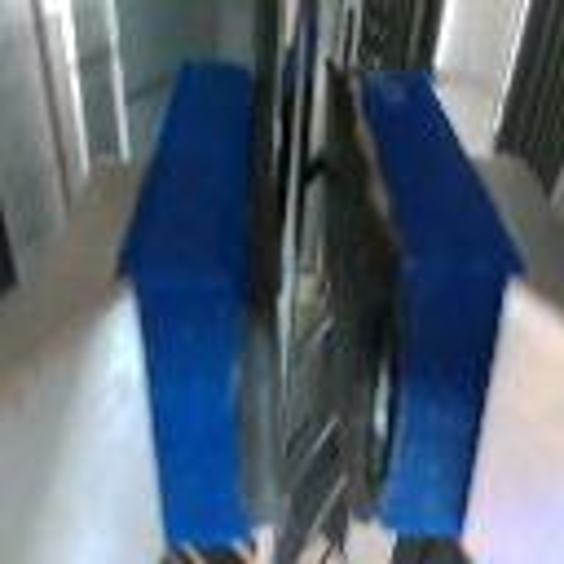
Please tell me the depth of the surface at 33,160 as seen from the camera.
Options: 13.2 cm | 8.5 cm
13.2 cm
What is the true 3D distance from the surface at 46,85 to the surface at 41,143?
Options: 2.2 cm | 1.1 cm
1.1 cm
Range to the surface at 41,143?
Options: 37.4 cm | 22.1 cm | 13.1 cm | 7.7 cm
13.1 cm
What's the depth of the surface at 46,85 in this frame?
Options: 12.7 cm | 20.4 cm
12.7 cm
